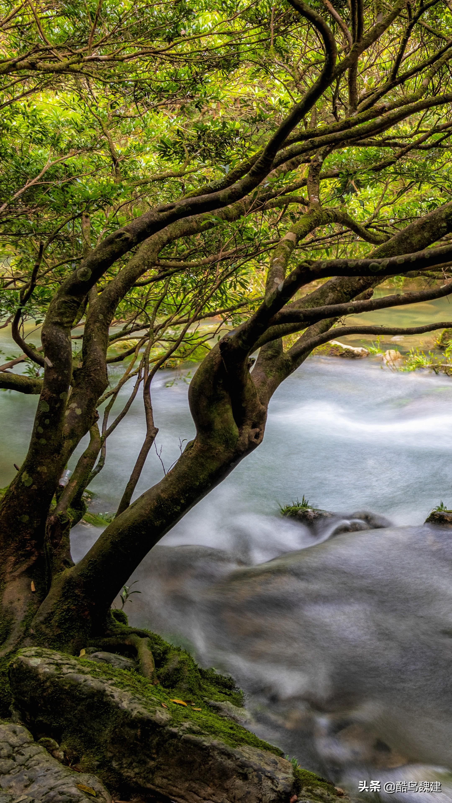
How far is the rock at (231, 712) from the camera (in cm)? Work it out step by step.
Endpoints: (205, 699), (251, 720)
True size ≈ 34.5 cm
Apparent size = √((251 − 205)² + (720 − 699)²) = 51 px
Focal length ≈ 480 px
Distance from the camera = focal length × true size ÷ apparent size = 480 × 34.5 ÷ 51 = 324.7 cm
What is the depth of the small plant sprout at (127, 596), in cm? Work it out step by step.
Endpoints: (137, 581), (121, 610)
True size ≈ 29.8 cm
Apparent size = √((137 − 121)² + (610 − 581)²) = 33 px
Distance from the camera = focal length × true size ÷ apparent size = 480 × 29.8 ÷ 33 = 433.5 cm
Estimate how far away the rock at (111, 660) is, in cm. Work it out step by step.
Endpoints: (86, 654), (134, 668)
True size ≈ 30.7 cm
Apparent size = √((134 − 86)² + (668 − 654)²) = 50 px
Distance from the camera = focal length × true size ÷ apparent size = 480 × 30.7 ÷ 50 = 294.7 cm
